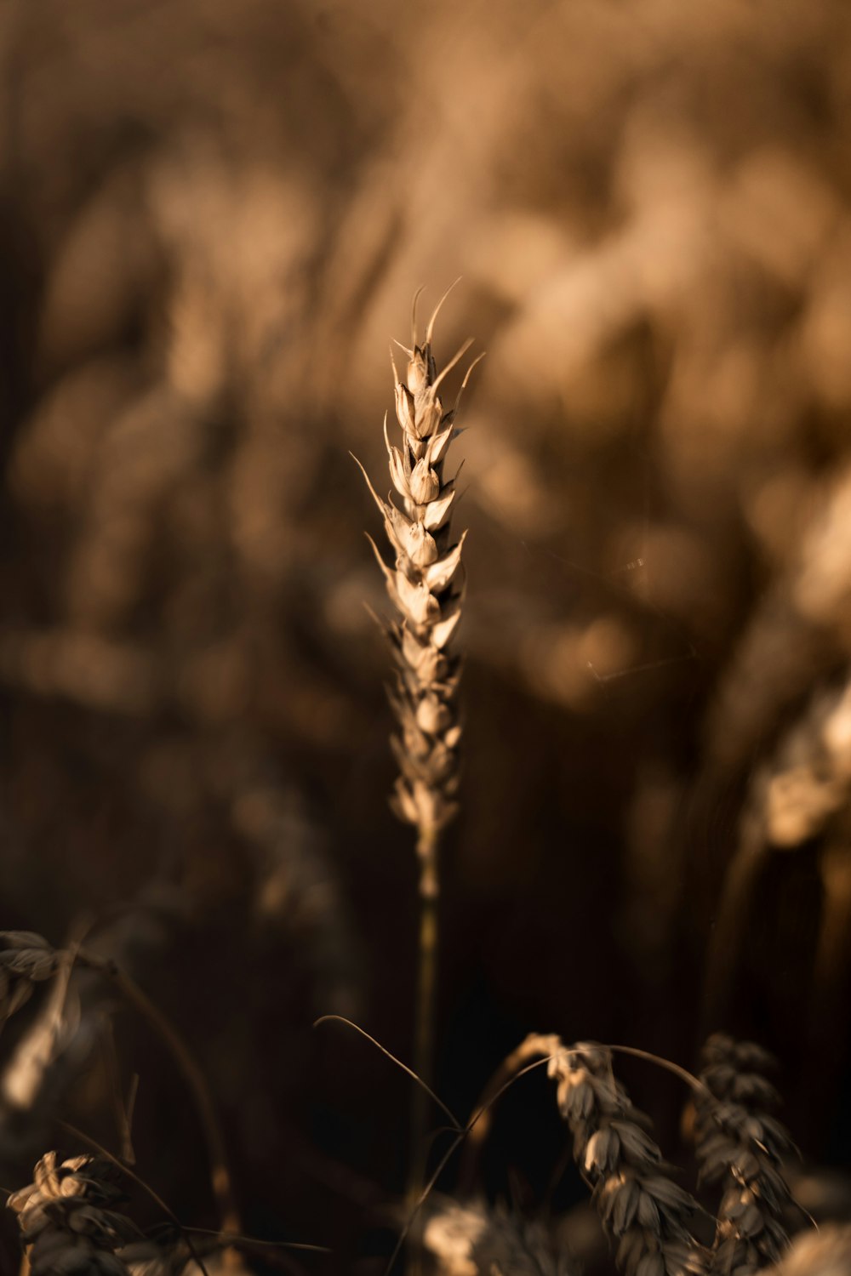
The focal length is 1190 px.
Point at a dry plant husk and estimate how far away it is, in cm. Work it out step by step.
Pixel: (423, 589)
Edges: (427, 891), (437, 304)
Size in the image = sqrt((437 - 427)**2 + (891 - 304)**2) = 587 px
Physical size ~ 9.8 cm
Distance = focal length * physical size / size in the image = 1190 * 9.8 / 587 = 19.9 cm
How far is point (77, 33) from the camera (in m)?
0.26
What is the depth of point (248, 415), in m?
0.28
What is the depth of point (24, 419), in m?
0.29
